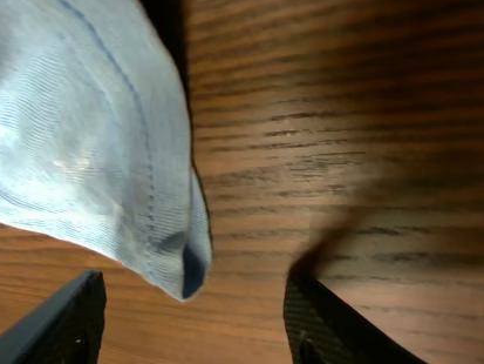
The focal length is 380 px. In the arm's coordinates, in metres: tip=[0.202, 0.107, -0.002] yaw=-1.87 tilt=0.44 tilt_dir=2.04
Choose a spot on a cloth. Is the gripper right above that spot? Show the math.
Cloth: at (2, 92)
Spot straight below the gripper: (204, 258)
Offset right in the picture ~ -0.048 m
Offset up in the picture ~ 0.043 m
Picture right, in the arm's axes = (cos(yaw), sin(yaw)) = (cos(-1.87), sin(-1.87)) = (-0.295, -0.956)
Picture up, in the arm's axes = (-sin(yaw), cos(yaw)) = (0.956, -0.295)
Move = offset right * picture right + offset up * picture up = -0.048 * (-0.295, -0.956) + 0.043 * (0.956, -0.295) = (0.055, 0.033) m
Goal = tip + move = (0.202, 0.107) + (0.055, 0.033) = (0.257, 0.140) m
Length of the move = sqrt(0.055**2 + 0.033**2) = 0.064 m
Lined up (within 0.02 m)? 0.064 >= 0.02, so no
